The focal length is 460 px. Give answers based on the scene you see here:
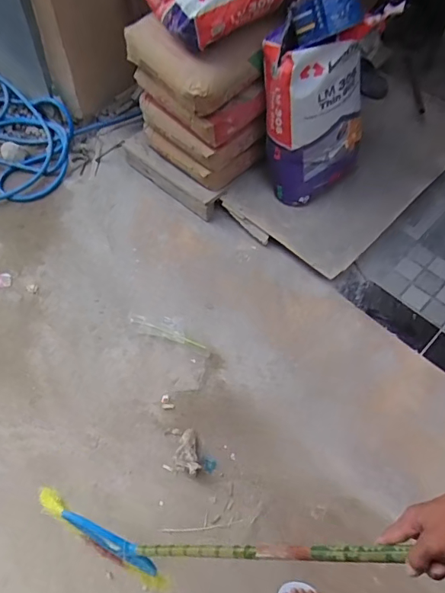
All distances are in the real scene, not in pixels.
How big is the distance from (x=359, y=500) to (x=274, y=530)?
24.3cm

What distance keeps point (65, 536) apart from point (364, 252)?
1239 mm

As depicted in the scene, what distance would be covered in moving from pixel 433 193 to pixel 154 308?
103.9cm

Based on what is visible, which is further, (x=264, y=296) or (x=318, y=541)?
(x=264, y=296)

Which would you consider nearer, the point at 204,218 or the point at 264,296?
the point at 264,296

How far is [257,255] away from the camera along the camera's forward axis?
1.58 m

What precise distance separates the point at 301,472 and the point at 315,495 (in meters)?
0.07

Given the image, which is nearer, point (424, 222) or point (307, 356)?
point (307, 356)

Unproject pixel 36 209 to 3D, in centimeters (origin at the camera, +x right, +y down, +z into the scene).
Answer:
(-72.7, -33.5, 181.9)

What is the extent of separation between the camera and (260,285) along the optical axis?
5.085ft

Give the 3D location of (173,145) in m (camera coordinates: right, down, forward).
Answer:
(-0.171, -0.520, 1.638)

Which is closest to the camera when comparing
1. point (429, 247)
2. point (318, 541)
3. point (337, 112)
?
point (318, 541)

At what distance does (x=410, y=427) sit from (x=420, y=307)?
1.255 ft

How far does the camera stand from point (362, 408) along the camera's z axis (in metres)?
1.36

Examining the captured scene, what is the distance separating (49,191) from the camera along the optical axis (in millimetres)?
1867

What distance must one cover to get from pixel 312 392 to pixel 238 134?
84.6 cm

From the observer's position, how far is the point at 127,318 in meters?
1.53

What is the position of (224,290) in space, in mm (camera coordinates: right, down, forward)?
(6, -18, 1558)

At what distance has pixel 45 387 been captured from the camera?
1.44m

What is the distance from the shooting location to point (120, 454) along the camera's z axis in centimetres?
131.3

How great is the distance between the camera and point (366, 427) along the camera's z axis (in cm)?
133.6

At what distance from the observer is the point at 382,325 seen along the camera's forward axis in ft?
4.74

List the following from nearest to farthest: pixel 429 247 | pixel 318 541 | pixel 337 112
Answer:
pixel 318 541
pixel 337 112
pixel 429 247
